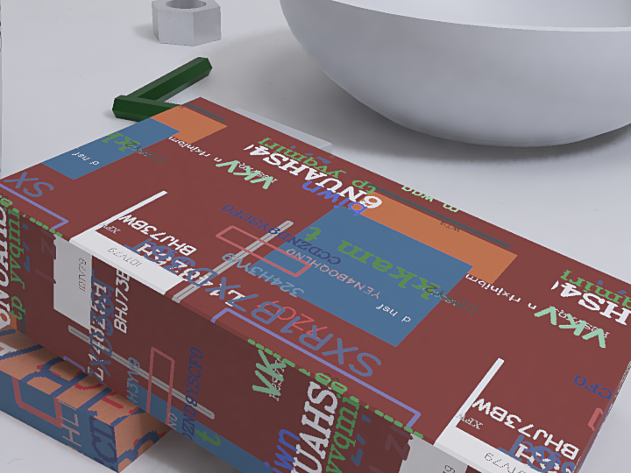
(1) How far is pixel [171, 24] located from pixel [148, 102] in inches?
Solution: 4.4
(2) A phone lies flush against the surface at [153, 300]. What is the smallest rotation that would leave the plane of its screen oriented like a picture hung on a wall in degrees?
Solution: 0
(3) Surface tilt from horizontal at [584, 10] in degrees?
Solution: 56
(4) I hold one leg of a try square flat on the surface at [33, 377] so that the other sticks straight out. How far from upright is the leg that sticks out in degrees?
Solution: 0
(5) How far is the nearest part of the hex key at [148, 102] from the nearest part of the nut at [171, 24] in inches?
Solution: 1.8
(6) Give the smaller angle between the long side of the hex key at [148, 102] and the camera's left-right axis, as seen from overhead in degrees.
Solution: 69
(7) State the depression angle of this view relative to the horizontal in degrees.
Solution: 28
